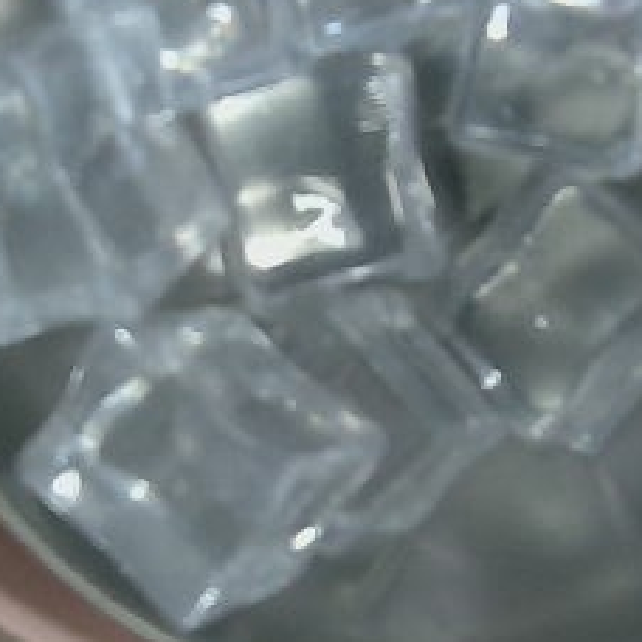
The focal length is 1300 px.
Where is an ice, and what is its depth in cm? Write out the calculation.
Pixel: (192, 449)
Edge pixels: (78, 360), (310, 557)
Size in the image = √((310 − 78)² + (557 − 360)²) = 304 px
Physical size ≈ 3.0 cm
Depth = focal length × physical size ÷ size in the image = 1300 × 3.0 ÷ 304 = 12.8 cm
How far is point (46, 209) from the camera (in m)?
0.128
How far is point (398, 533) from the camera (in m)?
0.124
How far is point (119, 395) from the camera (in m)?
0.127
